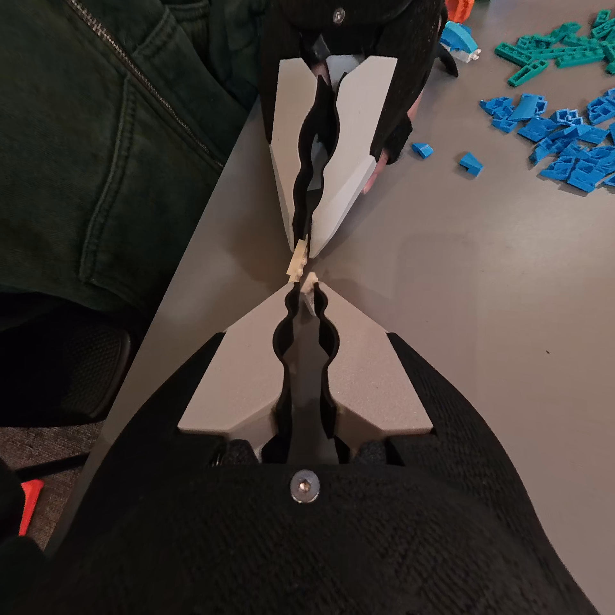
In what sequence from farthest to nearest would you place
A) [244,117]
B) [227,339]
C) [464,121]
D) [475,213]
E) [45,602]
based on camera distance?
[244,117] → [464,121] → [475,213] → [227,339] → [45,602]

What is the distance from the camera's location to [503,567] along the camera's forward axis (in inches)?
1.59

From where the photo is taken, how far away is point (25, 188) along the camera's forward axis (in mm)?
131

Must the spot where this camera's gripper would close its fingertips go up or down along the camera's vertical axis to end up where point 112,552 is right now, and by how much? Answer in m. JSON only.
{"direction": "down", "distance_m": 0.054}

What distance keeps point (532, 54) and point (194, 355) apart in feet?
1.137

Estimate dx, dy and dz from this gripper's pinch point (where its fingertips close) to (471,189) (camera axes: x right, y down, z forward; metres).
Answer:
(0.119, -0.072, 0.033)

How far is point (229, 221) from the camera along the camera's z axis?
0.205 meters

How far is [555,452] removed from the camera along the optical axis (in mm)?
131

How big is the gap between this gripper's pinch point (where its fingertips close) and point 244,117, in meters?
0.200

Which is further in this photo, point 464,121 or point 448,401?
point 464,121

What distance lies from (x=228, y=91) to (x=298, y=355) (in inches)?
9.48

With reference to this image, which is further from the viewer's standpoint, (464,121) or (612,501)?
(464,121)

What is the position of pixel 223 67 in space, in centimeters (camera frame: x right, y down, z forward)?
(-7.1, -20.2, 21.7)

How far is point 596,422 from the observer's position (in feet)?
0.436

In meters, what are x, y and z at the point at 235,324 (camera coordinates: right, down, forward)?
(-0.028, 0.007, 0.100)

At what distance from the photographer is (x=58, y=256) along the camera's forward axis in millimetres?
149

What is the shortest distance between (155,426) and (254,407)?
25mm

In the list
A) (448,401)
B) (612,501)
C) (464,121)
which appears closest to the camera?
(448,401)

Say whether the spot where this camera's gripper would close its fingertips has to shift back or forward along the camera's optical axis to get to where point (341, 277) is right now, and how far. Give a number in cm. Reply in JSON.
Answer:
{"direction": "forward", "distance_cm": 2.5}

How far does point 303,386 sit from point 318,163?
0.149m

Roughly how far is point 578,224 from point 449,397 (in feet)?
0.605

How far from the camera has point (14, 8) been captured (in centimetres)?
11.7

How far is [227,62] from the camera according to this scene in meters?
0.217

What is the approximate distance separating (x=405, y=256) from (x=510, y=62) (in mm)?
208

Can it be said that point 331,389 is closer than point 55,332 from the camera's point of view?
Yes

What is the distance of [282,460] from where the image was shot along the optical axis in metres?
0.146

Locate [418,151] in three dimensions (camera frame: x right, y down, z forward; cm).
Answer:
(8.6, -12.1, 20.1)
